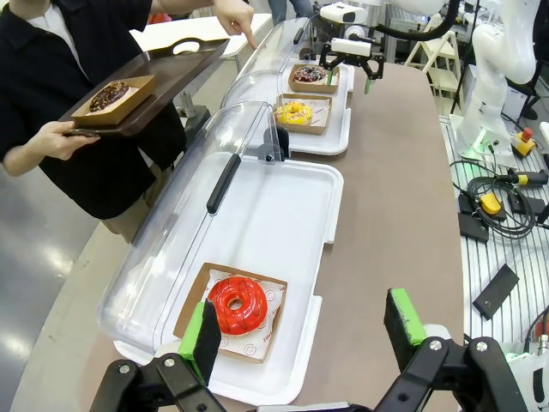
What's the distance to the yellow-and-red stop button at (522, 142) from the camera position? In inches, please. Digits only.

31.6

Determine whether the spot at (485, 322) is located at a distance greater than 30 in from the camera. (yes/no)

no

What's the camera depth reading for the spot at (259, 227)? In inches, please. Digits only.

22.1

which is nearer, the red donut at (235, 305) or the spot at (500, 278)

red donut at (235, 305)

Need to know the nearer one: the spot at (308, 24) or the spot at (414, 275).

spot at (414, 275)

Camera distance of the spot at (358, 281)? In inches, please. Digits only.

19.2

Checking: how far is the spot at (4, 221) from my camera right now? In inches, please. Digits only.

72.5

